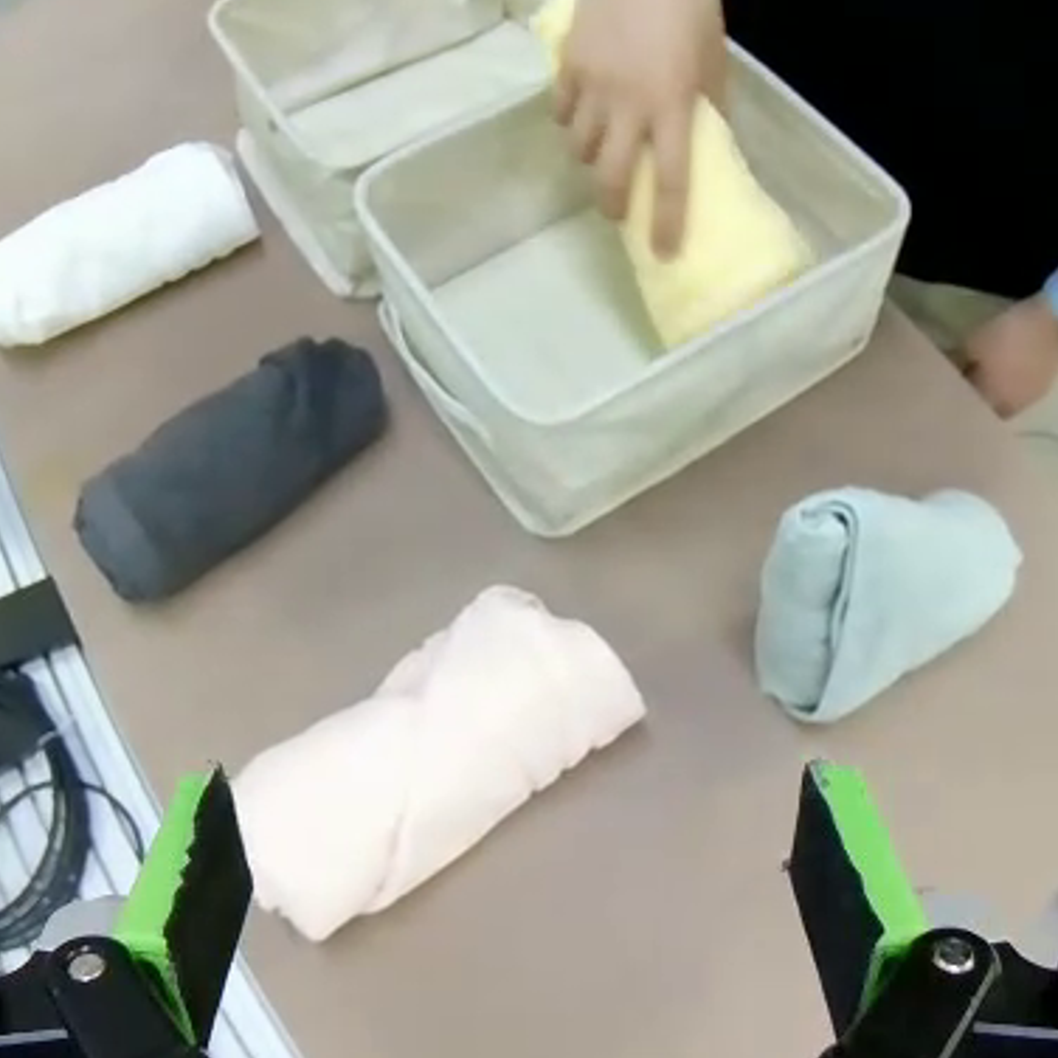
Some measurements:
Estimate the camera's range to the yellow towel.
=> 590 mm.
Determine the length of the dark grey roll at 243,454.
=> 209 mm.
How wide does the hand have to open to take the dark grey roll at 243,454?
=> 85 mm.
I want to know how far the white roll at 175,215 is from the camera.
=> 671 mm.
